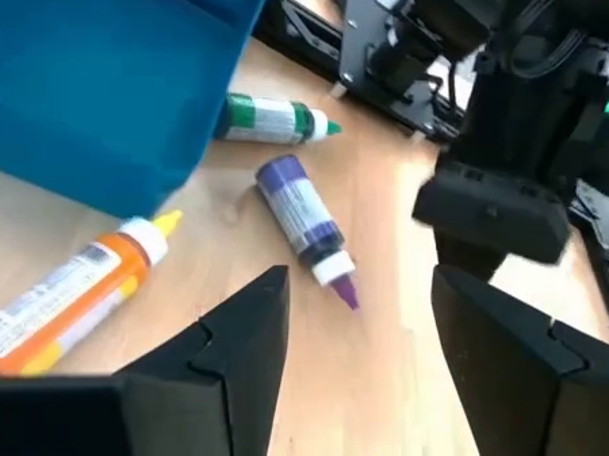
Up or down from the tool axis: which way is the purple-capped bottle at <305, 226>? down
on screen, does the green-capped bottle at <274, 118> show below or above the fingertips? above
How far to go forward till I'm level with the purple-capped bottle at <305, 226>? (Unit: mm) 189
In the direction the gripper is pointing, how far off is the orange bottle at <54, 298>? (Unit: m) 0.071
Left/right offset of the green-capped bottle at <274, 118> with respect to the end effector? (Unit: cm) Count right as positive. -5.1
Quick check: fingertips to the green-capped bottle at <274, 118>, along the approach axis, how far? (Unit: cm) 24.9
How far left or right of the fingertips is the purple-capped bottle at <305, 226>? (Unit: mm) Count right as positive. -25
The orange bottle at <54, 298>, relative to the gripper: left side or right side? left
